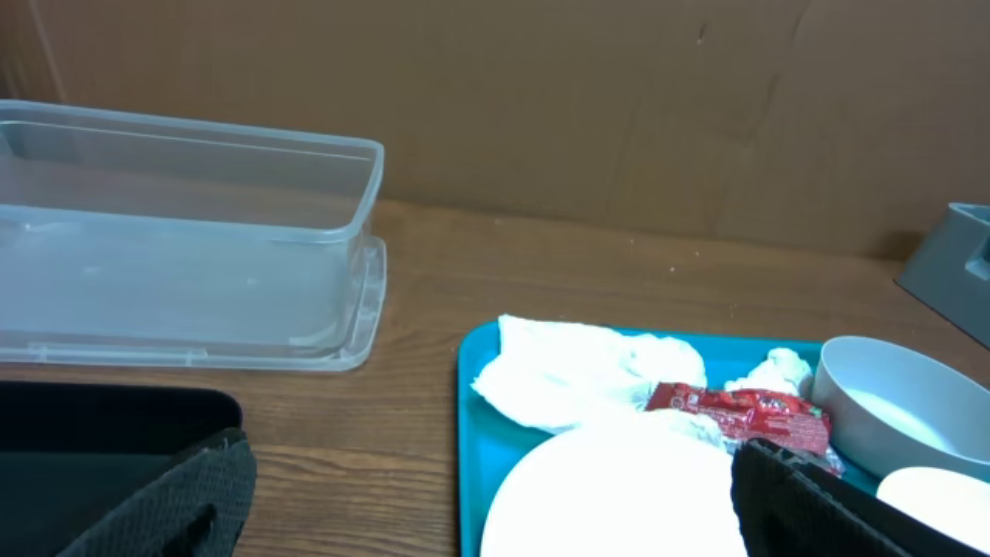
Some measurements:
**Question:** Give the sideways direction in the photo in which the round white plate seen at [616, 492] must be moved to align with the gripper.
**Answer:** left

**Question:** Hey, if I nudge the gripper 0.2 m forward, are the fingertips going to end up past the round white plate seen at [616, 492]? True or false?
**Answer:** true

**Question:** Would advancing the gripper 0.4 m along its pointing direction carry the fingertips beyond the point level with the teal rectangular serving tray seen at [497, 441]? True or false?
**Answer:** true

